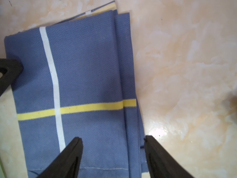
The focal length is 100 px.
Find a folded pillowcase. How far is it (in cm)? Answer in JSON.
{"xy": [85, 77], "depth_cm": 13.0}
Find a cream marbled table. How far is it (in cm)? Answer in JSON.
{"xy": [184, 77], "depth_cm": 12.5}
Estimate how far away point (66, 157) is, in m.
0.069
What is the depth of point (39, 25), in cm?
14.4
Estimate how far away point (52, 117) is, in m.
0.137
